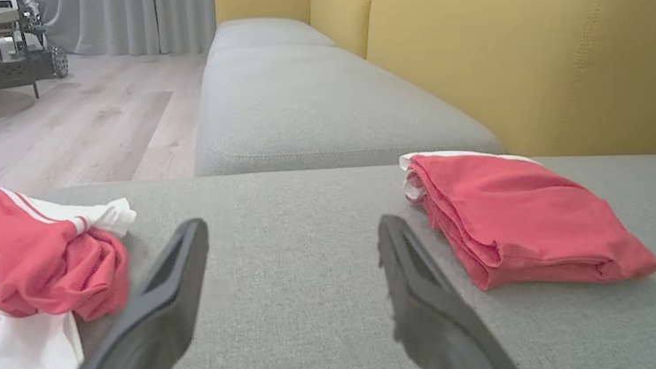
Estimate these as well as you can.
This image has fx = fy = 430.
* **pixel (357, 232) observed depth:** 40.2 centimeters
* **pixel (13, 225) ↔ pixel (218, 214) distance:** 18.0 centimeters
* **camera-to-pixel (13, 225) distance:** 30.3 centimeters
* **pixel (345, 163) camera depth:** 74.3 centimeters
* **camera-to-pixel (595, 253) distance:** 32.7 centimeters
* **camera range to pixel (417, 55):** 127.9 centimeters
